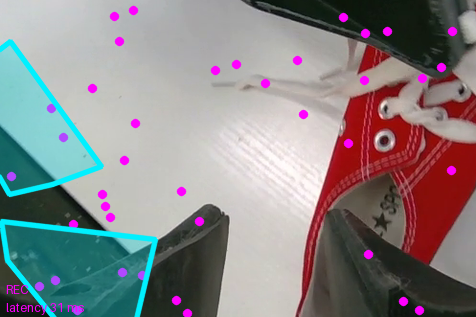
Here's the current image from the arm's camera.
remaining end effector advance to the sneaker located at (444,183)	34 mm
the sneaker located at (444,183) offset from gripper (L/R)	Right: 78 mm
